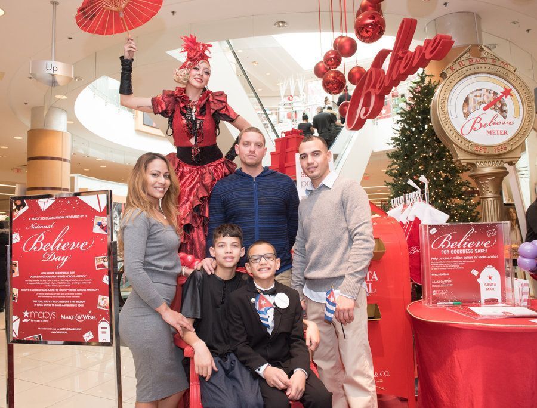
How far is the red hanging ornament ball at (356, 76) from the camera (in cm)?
603.9
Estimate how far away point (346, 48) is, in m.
5.20
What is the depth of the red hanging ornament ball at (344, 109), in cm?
629.5
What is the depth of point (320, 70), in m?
6.26
